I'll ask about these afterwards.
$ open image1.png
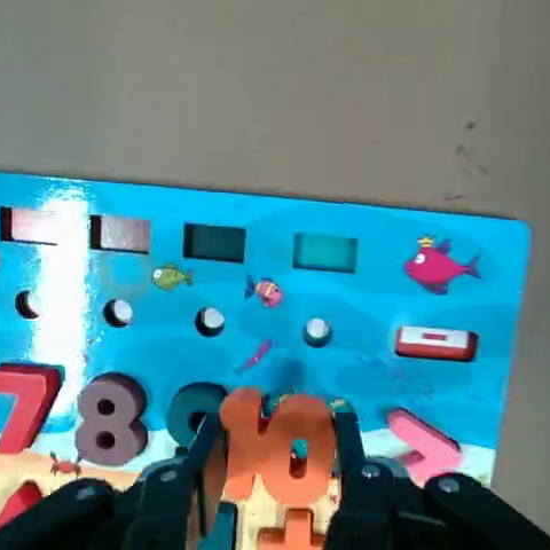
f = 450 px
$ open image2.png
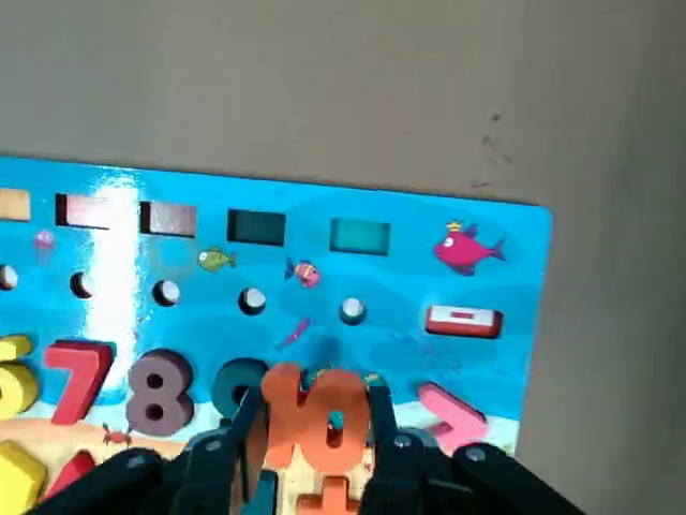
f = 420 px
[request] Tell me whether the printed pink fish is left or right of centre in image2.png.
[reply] right
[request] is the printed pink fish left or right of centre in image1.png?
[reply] right
